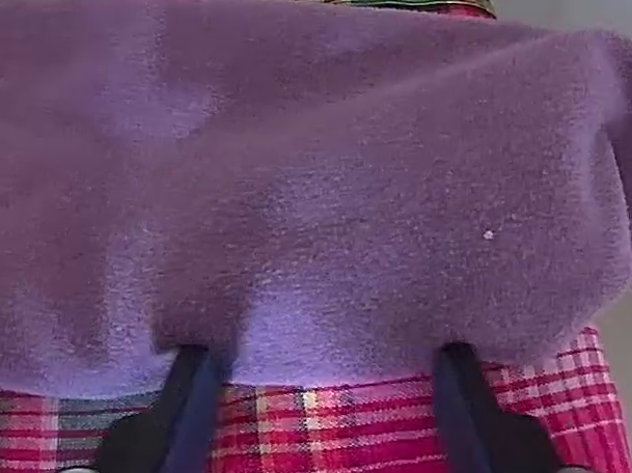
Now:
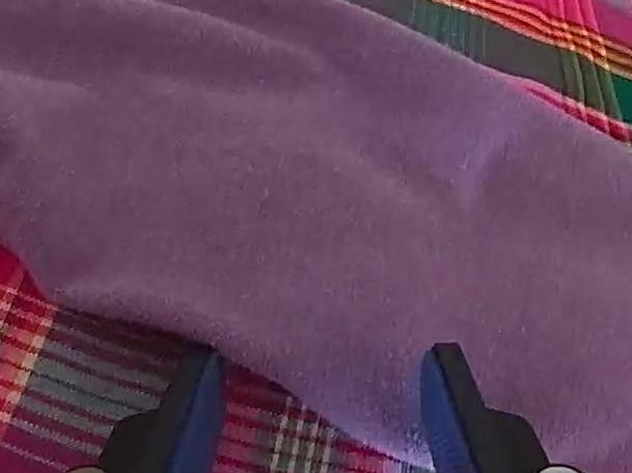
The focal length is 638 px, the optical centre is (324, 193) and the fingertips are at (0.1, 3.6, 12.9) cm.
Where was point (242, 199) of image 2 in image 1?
out of view
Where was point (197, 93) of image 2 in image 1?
out of view
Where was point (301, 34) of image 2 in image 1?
out of view
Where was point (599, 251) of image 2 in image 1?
[247, 119]
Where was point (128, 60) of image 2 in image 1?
out of view
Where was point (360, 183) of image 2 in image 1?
[10, 153]
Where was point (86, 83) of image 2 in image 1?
out of view
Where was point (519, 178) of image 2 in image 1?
[163, 81]
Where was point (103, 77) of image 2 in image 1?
out of view
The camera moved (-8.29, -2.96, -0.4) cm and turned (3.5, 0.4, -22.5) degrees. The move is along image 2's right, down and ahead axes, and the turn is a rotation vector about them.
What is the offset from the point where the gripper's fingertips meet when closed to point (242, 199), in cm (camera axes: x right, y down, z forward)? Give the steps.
In image 1: out of view, so can't triangulate
Depth by eye ≈ 13.6 cm
Right of the camera = (x - centre x) · depth / focal length = (242 - 324) · 13.6 / 638 = -1.7 cm
Down from the camera = (y - centre y) · depth / focal length = (199 - 193) · 13.6 / 638 = 0.1 cm
Offset = (right, down, depth) - fingertips = (-1.7, 0.1, 13.6) - (0.1, 3.6, 12.9) = (-1.8, -3.5, 0.7) cm
Would closing now pinch that exact spot? no
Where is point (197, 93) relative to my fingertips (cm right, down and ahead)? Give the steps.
In image 1: out of view, so can't triangulate
Depth by eye ≈ 15.2 cm
Right of the camera = (x - centre x) · depth / focal length = (197 - 324) · 15.2 / 638 = -3.0 cm
Down from the camera = (y - centre y) · depth / focal length = (93 - 193) · 15.2 / 638 = -2.4 cm
Offset = (right, down, depth) - fingertips = (-3.0, -2.4, 15.2) - (0.1, 3.6, 12.9) = (-3.1, -6.0, 2.3) cm
Would closing now pinch that exact spot? no
